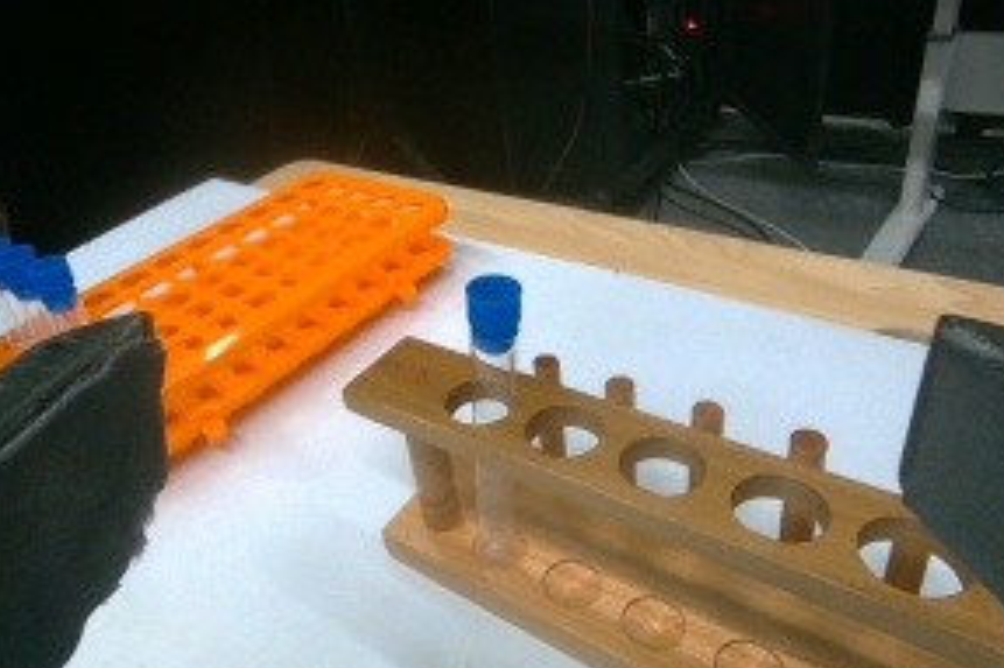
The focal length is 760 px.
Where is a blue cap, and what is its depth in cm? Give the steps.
Pixel: (495, 292)
Opposite edges: (493, 274), (493, 351)
Apparent size = 351 − 274 = 77 px
Physical size ≈ 2.2 cm
Distance = focal length × physical size ÷ apparent size = 760 × 2.2 ÷ 77 = 21.7 cm
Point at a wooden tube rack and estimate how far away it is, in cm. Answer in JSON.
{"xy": [739, 620], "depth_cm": 23.6}
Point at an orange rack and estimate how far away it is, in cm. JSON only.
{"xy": [288, 274], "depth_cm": 40.5}
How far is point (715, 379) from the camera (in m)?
0.354
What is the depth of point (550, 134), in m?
1.642
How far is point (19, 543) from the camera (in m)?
0.063
